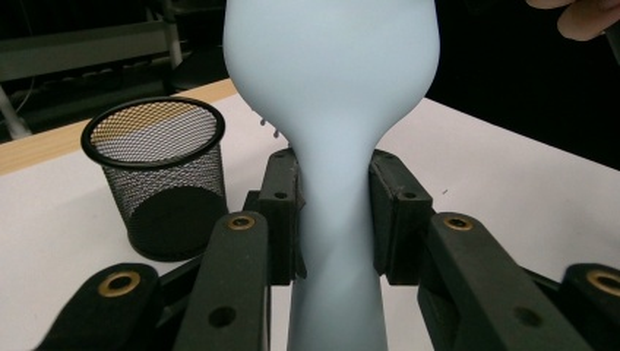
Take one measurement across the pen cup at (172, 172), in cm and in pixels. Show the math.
True span: about 7.7 cm
Edges: (116, 201), (220, 148)
Apparent span = sqrt((220 - 116)^2 + (201 - 148)^2) = 117 px
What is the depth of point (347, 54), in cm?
9.5
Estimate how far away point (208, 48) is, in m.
1.196
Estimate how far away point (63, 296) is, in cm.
21.9
